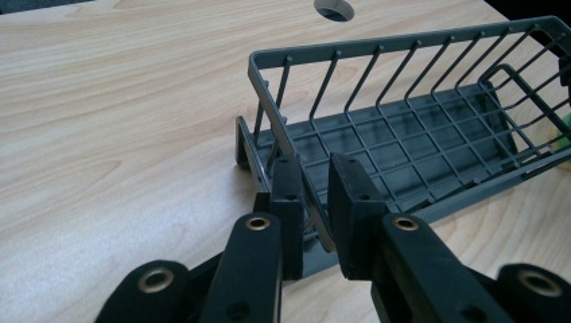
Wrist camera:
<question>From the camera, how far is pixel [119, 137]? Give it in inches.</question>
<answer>8.3 inches</answer>
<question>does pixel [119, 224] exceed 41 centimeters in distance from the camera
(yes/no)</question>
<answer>no</answer>
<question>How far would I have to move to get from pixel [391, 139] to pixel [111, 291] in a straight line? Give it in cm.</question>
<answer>21.6 centimeters</answer>
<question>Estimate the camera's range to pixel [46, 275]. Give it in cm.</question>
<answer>16.1 centimeters</answer>
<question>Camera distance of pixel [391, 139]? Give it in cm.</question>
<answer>23.3 centimeters</answer>
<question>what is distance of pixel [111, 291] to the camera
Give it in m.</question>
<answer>0.163 meters</answer>
